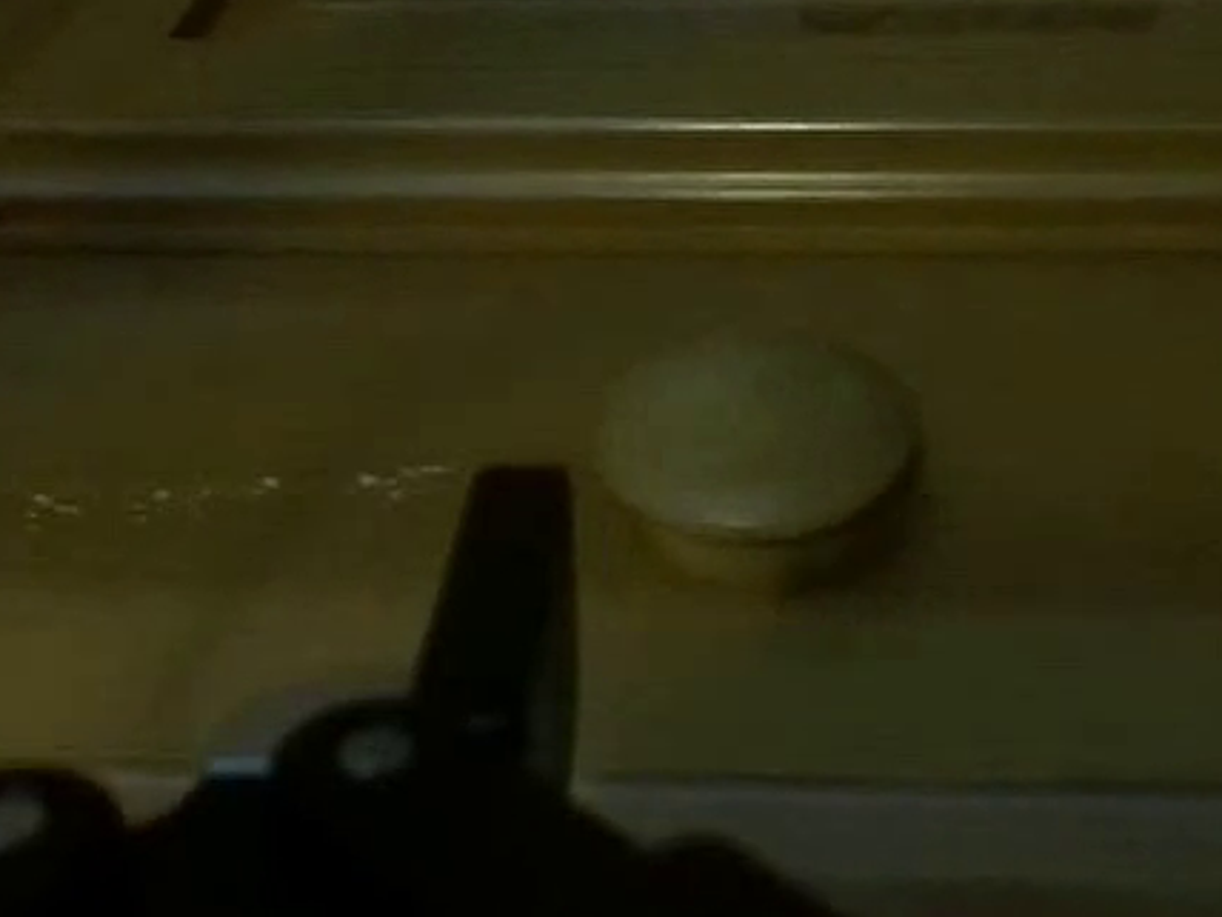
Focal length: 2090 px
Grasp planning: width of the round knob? 4.7 cm
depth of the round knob 29.3 cm
